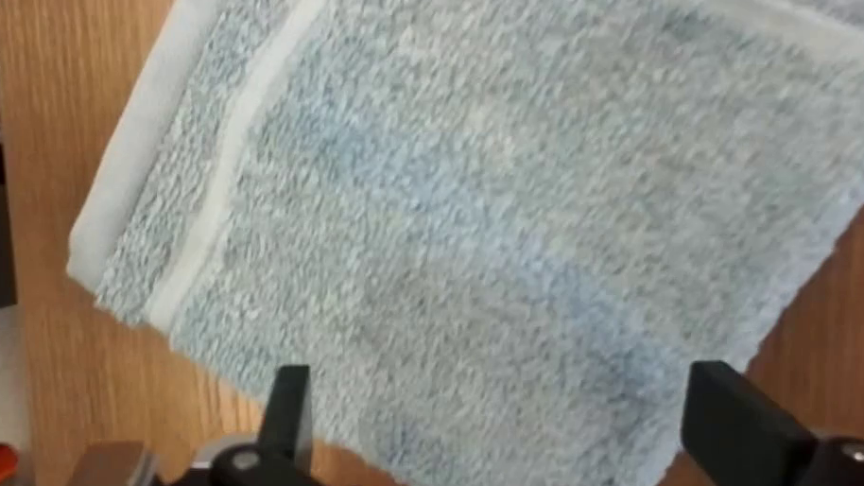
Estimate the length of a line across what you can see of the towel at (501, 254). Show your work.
Real size ≈ 21.6 cm
Edge pixels: (69, 254), (830, 254)
Size in the image = 830 - 69 = 761 px
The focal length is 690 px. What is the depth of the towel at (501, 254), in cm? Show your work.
Distance = focal length × real size / size in the image = 690 × 21.6 / 761 = 19.6 cm
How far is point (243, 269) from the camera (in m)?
0.21
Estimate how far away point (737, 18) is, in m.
0.18
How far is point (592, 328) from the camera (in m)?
0.19
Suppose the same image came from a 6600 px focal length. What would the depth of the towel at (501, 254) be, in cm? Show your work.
Distance = focal length × real size / size in the image = 6600 × 21.6 / 761 = 187.3 cm
